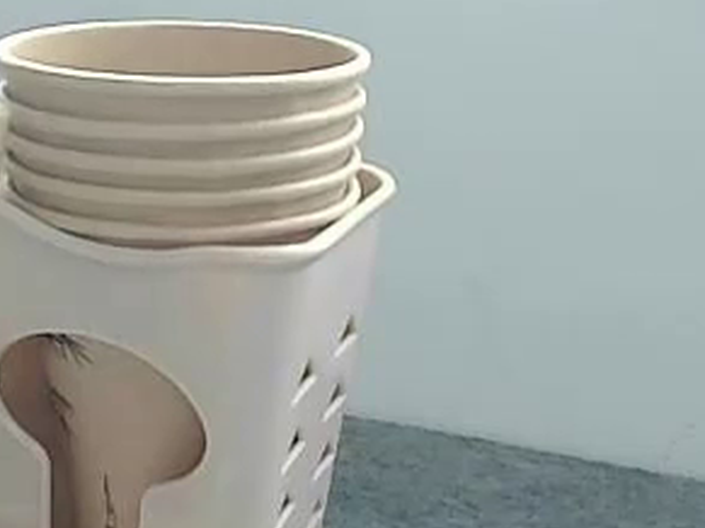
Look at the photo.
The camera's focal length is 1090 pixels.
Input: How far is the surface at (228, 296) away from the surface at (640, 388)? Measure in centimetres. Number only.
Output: 31.2
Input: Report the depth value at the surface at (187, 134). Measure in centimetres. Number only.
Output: 19.2
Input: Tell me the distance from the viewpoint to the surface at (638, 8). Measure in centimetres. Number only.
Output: 42.5
